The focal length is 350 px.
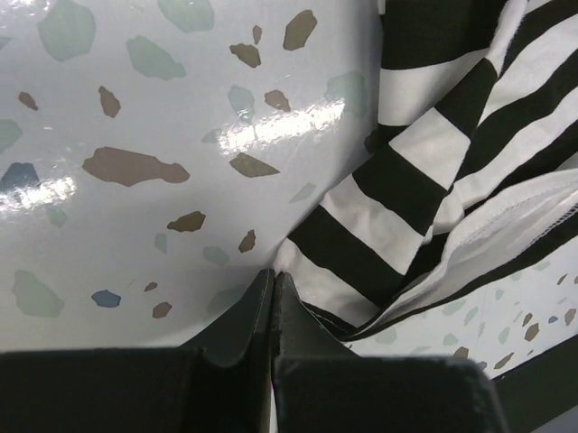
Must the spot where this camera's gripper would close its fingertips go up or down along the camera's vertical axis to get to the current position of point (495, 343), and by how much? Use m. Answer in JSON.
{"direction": "down", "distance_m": 0.065}

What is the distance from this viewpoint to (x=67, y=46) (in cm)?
9.4

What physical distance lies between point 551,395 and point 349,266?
31.3 cm

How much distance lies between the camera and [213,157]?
0.121 meters

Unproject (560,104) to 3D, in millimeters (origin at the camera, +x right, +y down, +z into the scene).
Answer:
(125, -54, 164)

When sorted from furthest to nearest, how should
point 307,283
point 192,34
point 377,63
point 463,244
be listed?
point 463,244
point 307,283
point 377,63
point 192,34

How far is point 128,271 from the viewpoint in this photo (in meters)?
0.128

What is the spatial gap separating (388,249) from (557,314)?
0.215 m

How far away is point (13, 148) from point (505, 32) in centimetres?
15.8

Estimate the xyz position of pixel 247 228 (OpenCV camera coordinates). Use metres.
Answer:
(-0.018, 0.004, 0.138)

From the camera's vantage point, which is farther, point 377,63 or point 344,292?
point 344,292

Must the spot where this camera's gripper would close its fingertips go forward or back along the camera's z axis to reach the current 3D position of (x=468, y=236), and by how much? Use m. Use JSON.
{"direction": "forward", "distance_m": 0.019}

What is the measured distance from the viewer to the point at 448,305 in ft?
0.689

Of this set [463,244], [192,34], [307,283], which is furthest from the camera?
[463,244]

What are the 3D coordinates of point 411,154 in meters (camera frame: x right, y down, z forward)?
(0.042, -0.024, 0.127)

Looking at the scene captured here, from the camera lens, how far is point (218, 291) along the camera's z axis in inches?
5.75

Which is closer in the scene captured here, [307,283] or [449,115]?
[449,115]

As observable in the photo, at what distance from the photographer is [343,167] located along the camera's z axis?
0.142 m

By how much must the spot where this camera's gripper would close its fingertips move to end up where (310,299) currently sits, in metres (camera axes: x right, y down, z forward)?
(0.015, 0.010, 0.006)

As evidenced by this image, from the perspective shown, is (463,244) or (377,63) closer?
(377,63)

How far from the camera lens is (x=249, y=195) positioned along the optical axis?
0.132m

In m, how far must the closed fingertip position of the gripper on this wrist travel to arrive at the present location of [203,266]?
0.030

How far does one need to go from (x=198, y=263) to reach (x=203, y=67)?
7.1 centimetres

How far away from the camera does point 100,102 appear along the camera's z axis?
102 mm

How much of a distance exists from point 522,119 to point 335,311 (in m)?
0.122

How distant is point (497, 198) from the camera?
167 mm
